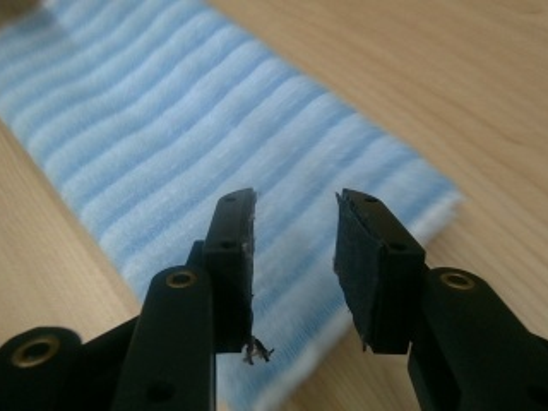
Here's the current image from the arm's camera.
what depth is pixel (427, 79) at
22.2 cm
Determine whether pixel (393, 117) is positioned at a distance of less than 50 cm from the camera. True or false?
true
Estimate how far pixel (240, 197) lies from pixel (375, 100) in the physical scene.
14.5 cm
